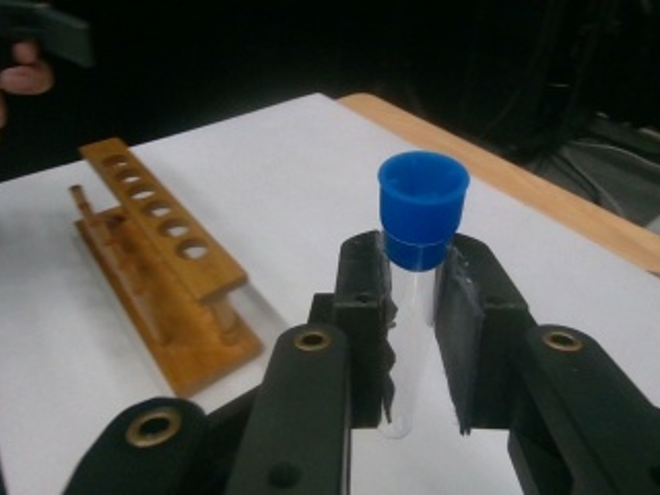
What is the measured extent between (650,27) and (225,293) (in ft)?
7.106

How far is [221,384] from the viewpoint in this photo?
1.087 feet

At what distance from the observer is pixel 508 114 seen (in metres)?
1.563

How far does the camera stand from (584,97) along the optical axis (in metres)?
1.594

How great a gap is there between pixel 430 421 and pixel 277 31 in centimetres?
138.1

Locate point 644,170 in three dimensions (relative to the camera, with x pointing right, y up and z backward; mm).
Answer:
(1276, 314, -1708)

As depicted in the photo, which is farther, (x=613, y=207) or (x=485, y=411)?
(x=613, y=207)

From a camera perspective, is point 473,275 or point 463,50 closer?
point 473,275

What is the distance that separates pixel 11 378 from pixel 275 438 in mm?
376

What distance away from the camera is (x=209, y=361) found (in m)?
0.329

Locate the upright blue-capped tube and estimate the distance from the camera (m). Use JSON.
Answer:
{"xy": [417, 269], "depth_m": 0.078}

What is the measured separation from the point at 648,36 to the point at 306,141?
1.877 meters

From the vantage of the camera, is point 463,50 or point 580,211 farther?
point 463,50

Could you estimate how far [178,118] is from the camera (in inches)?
53.07

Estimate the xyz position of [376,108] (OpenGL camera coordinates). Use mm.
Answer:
(77, 227, -728)

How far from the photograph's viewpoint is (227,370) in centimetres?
33.2

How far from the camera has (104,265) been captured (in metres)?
0.419

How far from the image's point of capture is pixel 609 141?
1.860 m
